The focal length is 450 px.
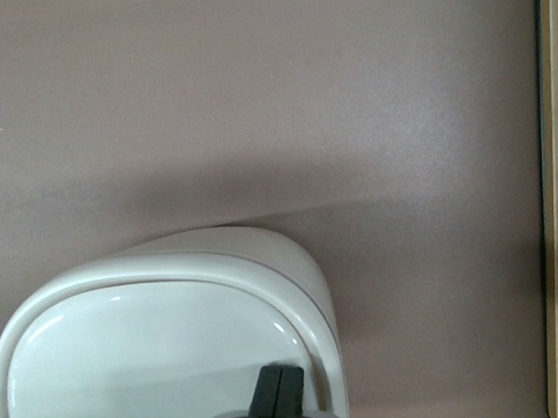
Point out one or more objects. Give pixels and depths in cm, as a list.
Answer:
- trash can (160,333): 15.4 cm

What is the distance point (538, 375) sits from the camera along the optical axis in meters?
0.278

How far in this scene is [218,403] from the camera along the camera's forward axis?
0.510 feet

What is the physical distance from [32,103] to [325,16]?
0.630ft

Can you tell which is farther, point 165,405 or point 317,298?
point 317,298

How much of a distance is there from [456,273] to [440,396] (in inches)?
3.40

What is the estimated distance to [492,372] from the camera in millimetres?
282

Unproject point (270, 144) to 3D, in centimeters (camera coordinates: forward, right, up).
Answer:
(28.3, -0.5, 4.0)

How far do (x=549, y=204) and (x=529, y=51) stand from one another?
0.308ft

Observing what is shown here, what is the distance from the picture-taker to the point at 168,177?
0.959 feet

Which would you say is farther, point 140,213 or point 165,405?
point 140,213

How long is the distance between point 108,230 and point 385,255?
182 millimetres

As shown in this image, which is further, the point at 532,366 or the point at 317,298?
the point at 532,366

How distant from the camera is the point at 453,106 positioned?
26.8cm

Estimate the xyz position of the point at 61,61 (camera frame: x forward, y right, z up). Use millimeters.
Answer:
(292, -135, 92)

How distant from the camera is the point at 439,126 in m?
0.270

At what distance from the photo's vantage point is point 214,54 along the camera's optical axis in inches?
11.07

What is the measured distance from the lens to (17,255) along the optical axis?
0.309 m
